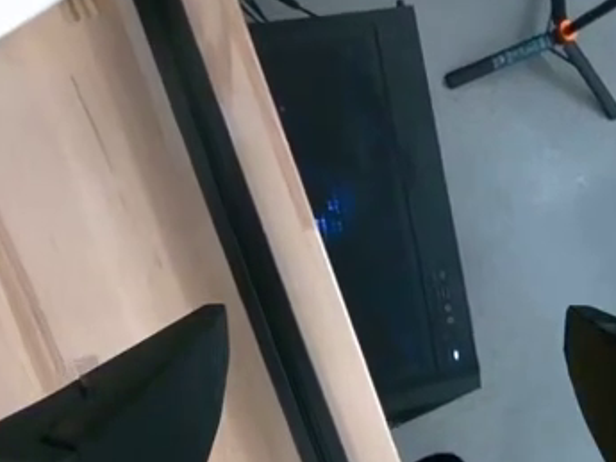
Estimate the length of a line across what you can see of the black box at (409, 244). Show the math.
True size ≈ 45.4 cm
Opposite edges: (330, 15), (461, 396)
Size in the image = √((461 - 330)² + (396 - 15)²) = 403 px
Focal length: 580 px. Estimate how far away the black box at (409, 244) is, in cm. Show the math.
Distance from the camera = focal length × true size / size in the image = 580 × 45.4 / 403 = 65.3 cm
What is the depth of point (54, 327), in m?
0.26
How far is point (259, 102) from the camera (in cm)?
27.8
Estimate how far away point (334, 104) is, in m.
0.64
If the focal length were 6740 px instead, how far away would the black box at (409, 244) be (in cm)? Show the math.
Distance from the camera = focal length × true size / size in the image = 6740 × 45.4 / 403 = 759.3 cm
